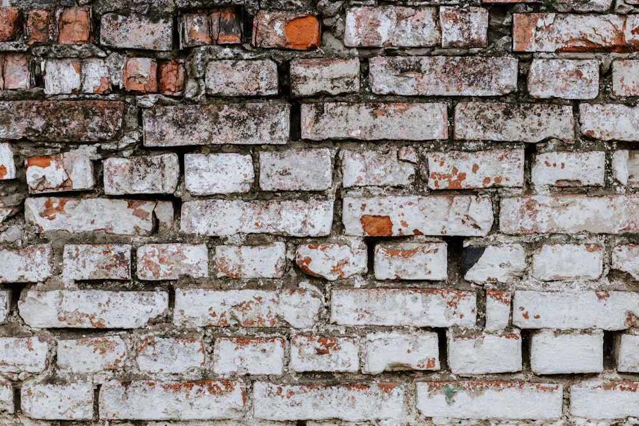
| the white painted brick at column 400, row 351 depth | 46.8 inches. |
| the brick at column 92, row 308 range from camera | 47.3 inches. |
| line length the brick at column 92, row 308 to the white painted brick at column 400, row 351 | 20.5 inches. |
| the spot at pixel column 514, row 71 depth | 46.1 inches. |
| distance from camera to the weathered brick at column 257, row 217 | 46.8 inches. |
